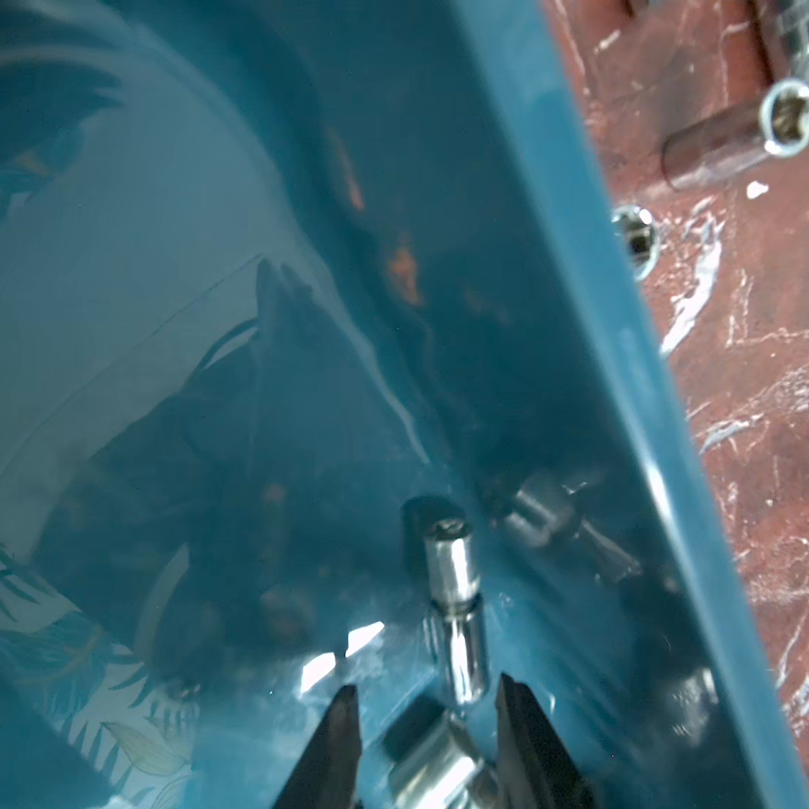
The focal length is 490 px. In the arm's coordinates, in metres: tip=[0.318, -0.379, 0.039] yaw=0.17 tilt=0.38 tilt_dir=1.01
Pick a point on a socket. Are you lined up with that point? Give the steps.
Socket: pixel (433, 770)
Spot straight below the gripper: (413, 650)
Error right in the picture ~ 0.002 m
Error up in the picture ~ -0.023 m
Picture right, in the arm's axes = (cos(yaw), sin(yaw)) = (cos(0.17), sin(0.17)) = (0.986, 0.169)
Picture up, in the arm's axes = (-sin(yaw), cos(yaw)) = (-0.169, 0.986)
Move = error right * picture right + error up * picture up = 0.002 * (0.986, 0.169) + (-0.023) * (-0.169, 0.986) = (0.006, -0.022) m
New position = tip + move = (0.318, -0.379) + (0.006, -0.022) = (0.324, -0.401) m
Length of the move = sqrt(0.006**2 + (-0.022)**2) = 0.023 m
Lined up (within 0.02 m)? 0.023 >= 0.02, so no
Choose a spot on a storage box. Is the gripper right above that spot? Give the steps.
Storage box: pixel (563, 247)
Spot straight below the gripper: (413, 650)
Error right in the picture ~ -0.003 m
Error up in the picture ~ 0.073 m
Picture right, in the arm's axes = (cos(yaw), sin(yaw)) = (cos(0.17), sin(0.17)) = (0.986, 0.169)
Picture up, in the arm's axes = (-sin(yaw), cos(yaw)) = (-0.169, 0.986)
Move = error right * picture right + error up * picture up = -0.003 * (0.986, 0.169) + 0.073 * (-0.169, 0.986) = (-0.015, 0.071) m
New position = tip + move = (0.318, -0.379) + (-0.015, 0.071) = (0.303, -0.308) m
Length of the move = sqrt((-0.015)**2 + 0.071**2) = 0.073 m
Lined up (within 0.02 m)? 0.073 >= 0.02, so no
